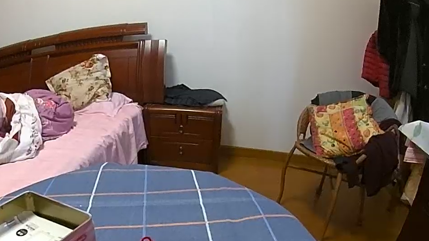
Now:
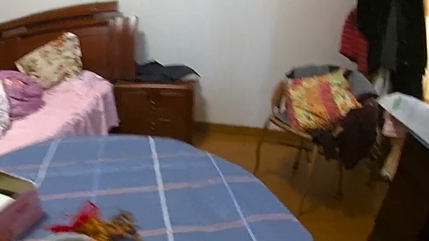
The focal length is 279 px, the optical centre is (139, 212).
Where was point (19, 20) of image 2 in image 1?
[48, 38]
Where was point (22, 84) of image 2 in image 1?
[54, 104]
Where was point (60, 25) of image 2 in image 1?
[90, 45]
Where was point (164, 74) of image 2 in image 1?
[191, 98]
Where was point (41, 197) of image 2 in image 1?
[95, 228]
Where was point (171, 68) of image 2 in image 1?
[199, 92]
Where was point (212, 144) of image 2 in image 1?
[238, 168]
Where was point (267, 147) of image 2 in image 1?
[292, 173]
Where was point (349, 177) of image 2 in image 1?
[370, 203]
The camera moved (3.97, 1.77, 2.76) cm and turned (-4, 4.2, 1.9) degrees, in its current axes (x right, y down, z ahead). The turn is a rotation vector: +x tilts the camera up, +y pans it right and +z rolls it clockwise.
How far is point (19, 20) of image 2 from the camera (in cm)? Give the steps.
In image 1: (48, 38)
Lens distortion: too large to triangulate
Depth: about 167.9 cm
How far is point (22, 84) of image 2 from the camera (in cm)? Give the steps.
In image 1: (54, 104)
Lens distortion: too large to triangulate
Depth: about 123.8 cm
